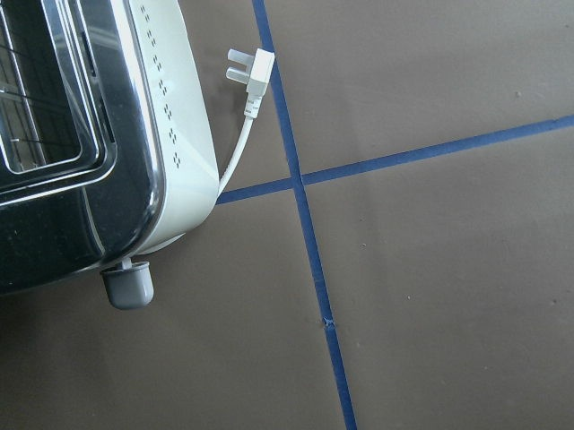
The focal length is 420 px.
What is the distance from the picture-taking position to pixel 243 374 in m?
0.385

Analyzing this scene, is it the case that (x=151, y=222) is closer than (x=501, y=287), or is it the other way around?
(x=151, y=222)

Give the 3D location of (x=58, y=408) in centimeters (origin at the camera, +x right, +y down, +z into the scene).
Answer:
(-21.4, 18.0, 38.9)

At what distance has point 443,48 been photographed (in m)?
0.361

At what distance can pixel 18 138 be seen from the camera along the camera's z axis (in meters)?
0.209

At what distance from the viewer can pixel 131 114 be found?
0.631ft

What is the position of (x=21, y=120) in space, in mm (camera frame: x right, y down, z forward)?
(-138, -51, 217)

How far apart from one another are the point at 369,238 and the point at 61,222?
0.835 ft

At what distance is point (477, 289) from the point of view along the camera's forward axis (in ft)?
1.235

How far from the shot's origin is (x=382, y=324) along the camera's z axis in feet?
1.246

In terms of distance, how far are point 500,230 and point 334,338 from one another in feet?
0.582

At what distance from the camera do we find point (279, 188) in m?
0.372

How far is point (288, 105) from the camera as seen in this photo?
14.45 inches

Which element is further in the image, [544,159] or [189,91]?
[544,159]

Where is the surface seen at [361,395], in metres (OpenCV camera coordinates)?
(0.069, 0.165, 0.385)

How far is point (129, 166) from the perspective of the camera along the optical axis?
0.194 meters

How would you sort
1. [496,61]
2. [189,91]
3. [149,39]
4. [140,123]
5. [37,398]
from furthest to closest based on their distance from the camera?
[37,398] > [496,61] > [189,91] > [149,39] > [140,123]

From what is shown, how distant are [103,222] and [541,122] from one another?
36.2 cm

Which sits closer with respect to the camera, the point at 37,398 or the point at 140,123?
the point at 140,123

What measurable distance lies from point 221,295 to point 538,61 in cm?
34.7

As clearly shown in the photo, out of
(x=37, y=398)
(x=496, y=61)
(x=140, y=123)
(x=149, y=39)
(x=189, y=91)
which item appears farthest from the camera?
(x=37, y=398)

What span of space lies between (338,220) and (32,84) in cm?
24.8

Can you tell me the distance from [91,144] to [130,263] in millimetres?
84
